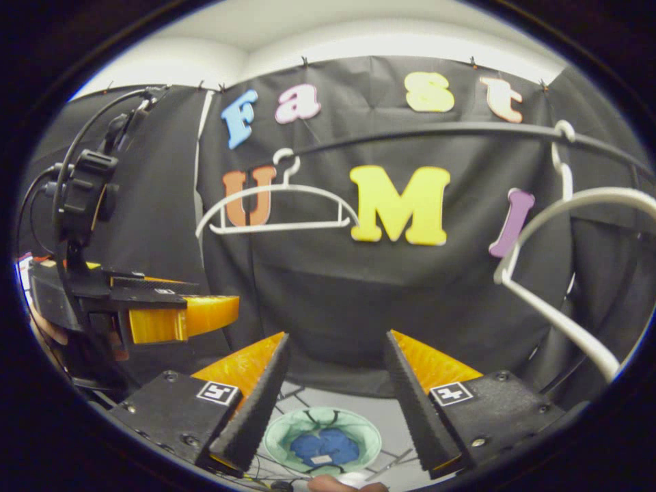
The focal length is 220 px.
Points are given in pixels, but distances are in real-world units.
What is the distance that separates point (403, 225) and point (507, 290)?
532 mm

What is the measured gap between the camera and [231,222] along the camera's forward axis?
0.903 m

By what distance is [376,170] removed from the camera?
2.390 feet

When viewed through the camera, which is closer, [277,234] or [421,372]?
[421,372]

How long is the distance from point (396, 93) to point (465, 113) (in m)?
0.279

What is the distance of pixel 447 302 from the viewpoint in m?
0.760

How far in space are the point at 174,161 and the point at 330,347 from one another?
1.192 metres

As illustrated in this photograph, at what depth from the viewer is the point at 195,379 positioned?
71 millimetres

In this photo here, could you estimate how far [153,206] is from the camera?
67.3 cm

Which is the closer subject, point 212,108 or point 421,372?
point 421,372

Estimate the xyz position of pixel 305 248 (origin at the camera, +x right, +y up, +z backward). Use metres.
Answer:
(-0.093, -0.011, -0.880)

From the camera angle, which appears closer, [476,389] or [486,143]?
[476,389]

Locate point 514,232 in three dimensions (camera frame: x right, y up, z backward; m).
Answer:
(0.667, 0.061, -0.572)

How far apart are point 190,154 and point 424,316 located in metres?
1.319

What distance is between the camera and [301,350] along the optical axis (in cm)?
95.4

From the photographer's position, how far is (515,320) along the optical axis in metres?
0.602

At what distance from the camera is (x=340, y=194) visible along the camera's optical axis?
776 millimetres

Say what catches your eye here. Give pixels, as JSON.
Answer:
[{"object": "laundry hamper", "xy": [323, 441]}, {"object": "rail", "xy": [445, 130]}]
